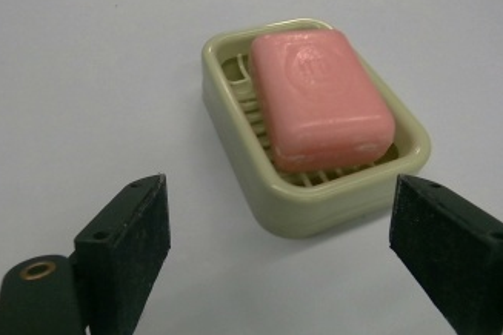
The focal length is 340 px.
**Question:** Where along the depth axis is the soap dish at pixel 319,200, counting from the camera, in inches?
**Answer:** Roughly 5.5 inches from the viewpoint.

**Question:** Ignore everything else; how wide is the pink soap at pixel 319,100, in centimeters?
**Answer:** About 5.2 centimeters across.

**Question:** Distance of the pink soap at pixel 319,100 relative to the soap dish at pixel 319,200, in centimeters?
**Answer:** Close to 4.4 centimeters.

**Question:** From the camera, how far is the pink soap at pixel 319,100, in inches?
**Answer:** It's about 5.7 inches away.

